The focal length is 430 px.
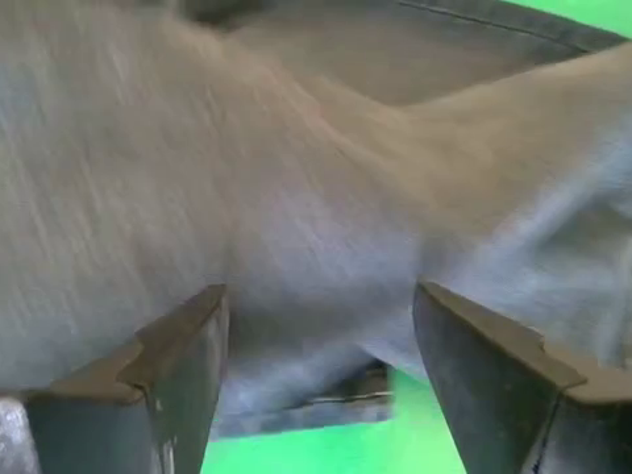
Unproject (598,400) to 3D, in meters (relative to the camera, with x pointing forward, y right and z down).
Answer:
(0.057, 0.036, 0.021)

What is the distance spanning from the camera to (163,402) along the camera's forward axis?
61mm

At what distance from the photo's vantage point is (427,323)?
0.101 m

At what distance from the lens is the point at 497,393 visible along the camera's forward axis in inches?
2.97

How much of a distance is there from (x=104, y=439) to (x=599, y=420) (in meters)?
0.059

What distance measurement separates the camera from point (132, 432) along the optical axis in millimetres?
51

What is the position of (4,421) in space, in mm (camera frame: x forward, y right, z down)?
(33, -25, 15)

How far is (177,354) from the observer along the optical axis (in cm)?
6.7

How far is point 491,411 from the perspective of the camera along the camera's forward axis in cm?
7.7

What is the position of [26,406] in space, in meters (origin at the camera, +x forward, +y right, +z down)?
(0.032, -0.023, 0.014)

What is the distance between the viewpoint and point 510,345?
7.4 cm

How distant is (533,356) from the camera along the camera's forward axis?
70mm

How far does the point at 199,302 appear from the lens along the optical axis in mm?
90
